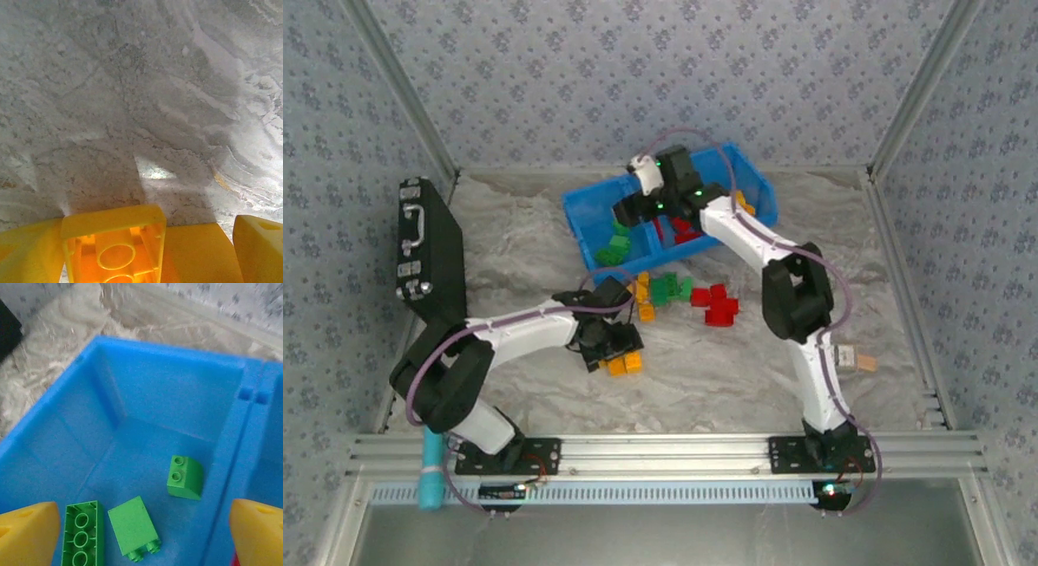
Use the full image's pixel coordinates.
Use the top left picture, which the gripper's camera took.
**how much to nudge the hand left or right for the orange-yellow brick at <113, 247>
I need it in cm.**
left: 1.3 cm

